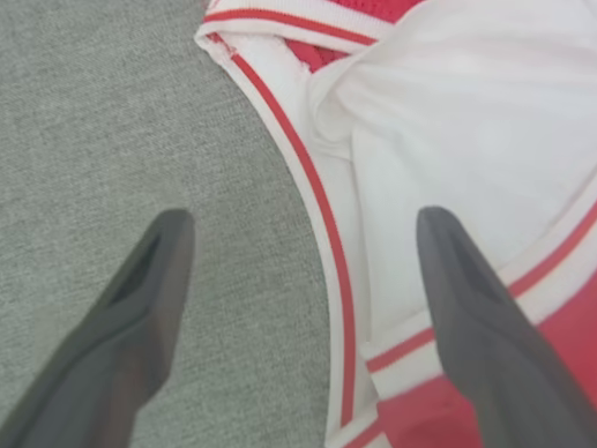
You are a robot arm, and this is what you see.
[request] how far away is pixel (386, 16) from pixel (38, 81)
Use meters.
[reply] 0.127 m
[request] Tell me how far into the scene pixel (386, 16) sits, measured from the camera. Use meters.
[reply] 0.195 m
[request] Can you estimate how far pixel (338, 423) is from pixel (284, 120)? Use meters.
[reply] 0.102 m
[request] From the camera, how far is pixel (338, 423)? Use meters.
[reply] 0.182 m
[request] For this image, determine the depth of pixel (290, 319). Use meters.
[reply] 0.188 m
[request] What's the 3D distance pixel (127, 221) to pixel (341, 29)? Use meters.
[reply] 0.099 m
[request] What's the camera depth reading for pixel (341, 29)? Use meters.
[reply] 0.193 m
